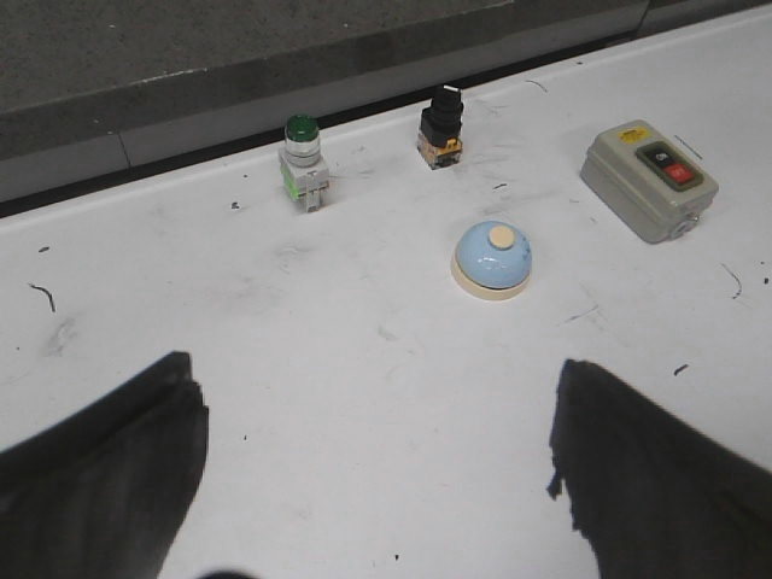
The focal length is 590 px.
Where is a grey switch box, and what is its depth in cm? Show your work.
Position in the image: (660, 193)
Edges: (596, 138), (695, 224)
Size in pixels = sqrt((695 - 596)^2 + (224 - 138)^2) = 131 px
Actual size ≈ 10.9 cm
Depth = focal length * actual size / size in pixels = 590 * 10.9 / 131 = 49.1 cm
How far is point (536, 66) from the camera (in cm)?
65.4
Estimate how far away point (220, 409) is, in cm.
39.1
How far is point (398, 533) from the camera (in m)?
0.353
